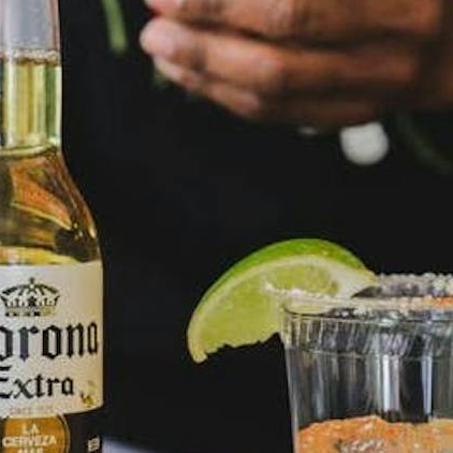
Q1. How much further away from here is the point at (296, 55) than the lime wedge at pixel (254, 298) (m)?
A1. 0.136 m

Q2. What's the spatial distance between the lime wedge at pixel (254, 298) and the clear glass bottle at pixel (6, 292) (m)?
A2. 0.080 m

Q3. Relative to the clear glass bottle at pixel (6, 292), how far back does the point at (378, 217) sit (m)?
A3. 0.307 m

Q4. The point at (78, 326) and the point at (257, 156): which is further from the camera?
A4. The point at (257, 156)

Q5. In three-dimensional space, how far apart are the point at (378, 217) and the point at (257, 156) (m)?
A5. 0.057 m

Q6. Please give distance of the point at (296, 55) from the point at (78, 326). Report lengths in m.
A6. 0.197 m

